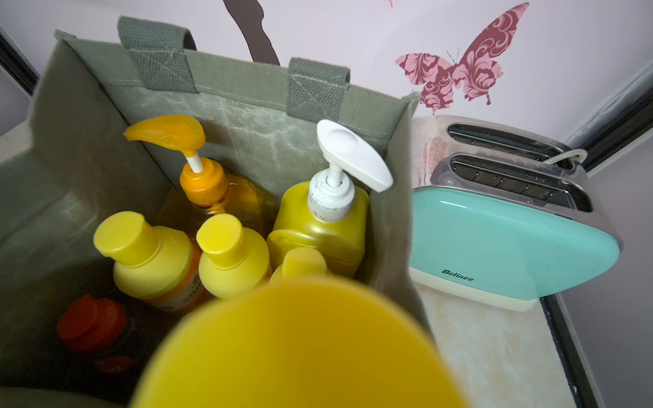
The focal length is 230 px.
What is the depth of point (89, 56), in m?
0.161
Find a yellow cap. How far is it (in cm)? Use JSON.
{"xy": [234, 262], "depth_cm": 16.7}
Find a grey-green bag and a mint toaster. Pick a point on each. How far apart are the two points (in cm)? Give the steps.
Grey-green bag: at (76, 174), depth ≈ 15.8 cm
Mint toaster: at (513, 233), depth ≈ 25.1 cm
Offset in the image plane ≈ 38.5 cm
Depth offset = 25.1 - 15.8 = 9.3 cm
Straight-line distance = √(offset in the image plane² + depth offset²) = √(38.5² + 9.3²) = 39.6 cm
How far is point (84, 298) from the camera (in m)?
0.156
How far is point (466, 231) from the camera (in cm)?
26.9
